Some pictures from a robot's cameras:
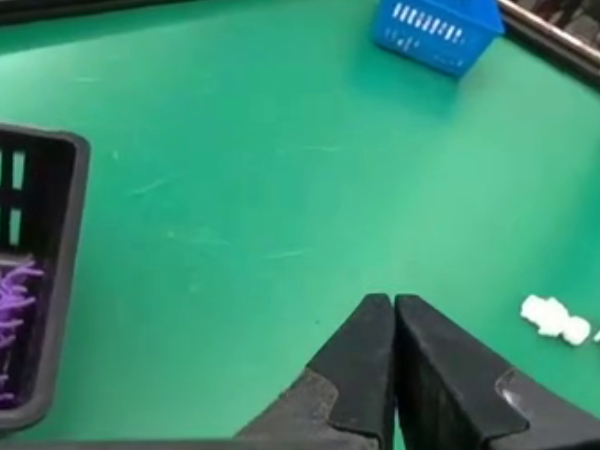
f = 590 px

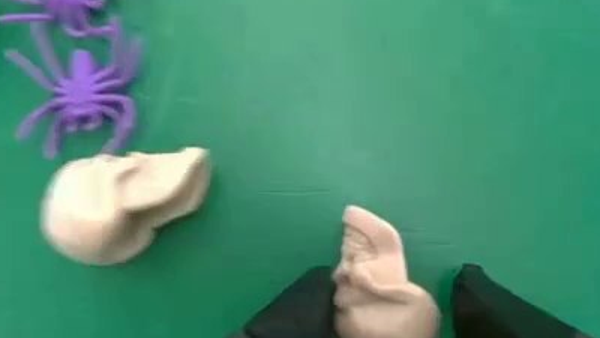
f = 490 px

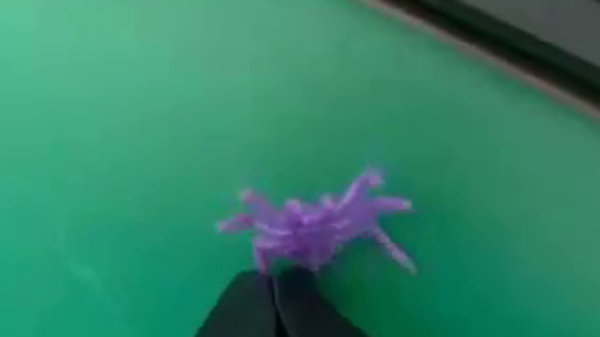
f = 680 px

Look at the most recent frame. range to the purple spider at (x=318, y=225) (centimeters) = 10.9
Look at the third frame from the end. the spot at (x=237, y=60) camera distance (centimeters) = 42.4
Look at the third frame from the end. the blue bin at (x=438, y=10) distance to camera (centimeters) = 49.8
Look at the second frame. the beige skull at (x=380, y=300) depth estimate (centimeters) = 10.1
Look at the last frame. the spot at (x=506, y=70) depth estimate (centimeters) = 10.9
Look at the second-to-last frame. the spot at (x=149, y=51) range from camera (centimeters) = 12.9
